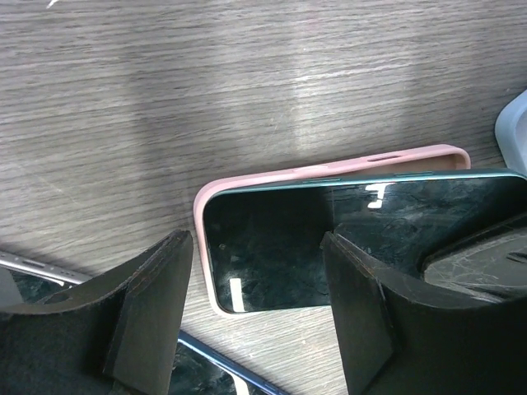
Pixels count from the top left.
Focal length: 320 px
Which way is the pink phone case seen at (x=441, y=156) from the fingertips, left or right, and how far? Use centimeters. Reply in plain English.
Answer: With respect to the gripper tips, the lateral displacement of the pink phone case seen at (x=441, y=156) is 9.9 cm to the right.
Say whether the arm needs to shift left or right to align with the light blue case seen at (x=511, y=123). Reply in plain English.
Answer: The side of the gripper that the light blue case seen at (x=511, y=123) is on is the right.
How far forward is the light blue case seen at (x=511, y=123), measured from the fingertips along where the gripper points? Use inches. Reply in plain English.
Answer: The remaining forward travel before the fingers are even with the light blue case seen at (x=511, y=123) is 2.5 in.
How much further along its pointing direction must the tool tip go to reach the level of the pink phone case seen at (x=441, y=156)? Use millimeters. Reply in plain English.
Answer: The remaining forward travel before the fingers are even with the pink phone case seen at (x=441, y=156) is 46 mm.
